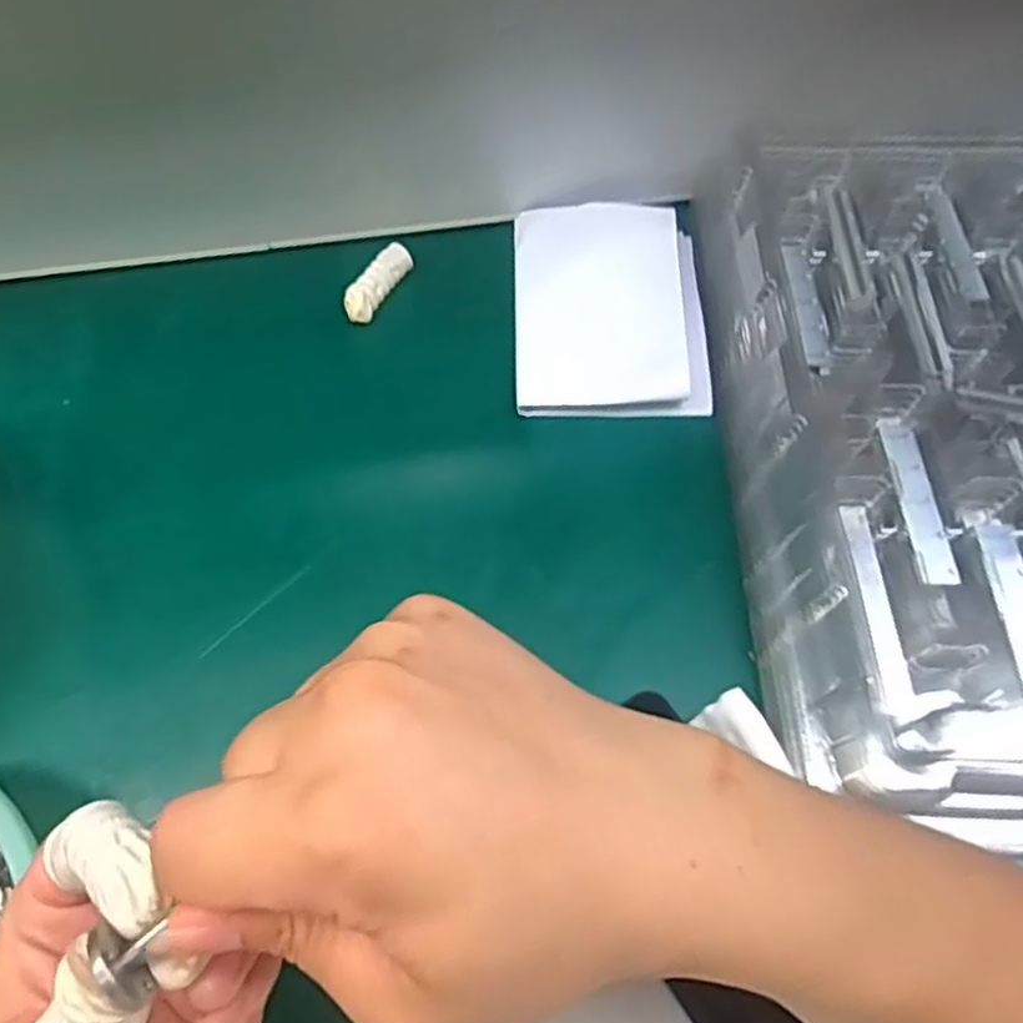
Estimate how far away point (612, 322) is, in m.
0.465
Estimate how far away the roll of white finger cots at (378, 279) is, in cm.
49.8
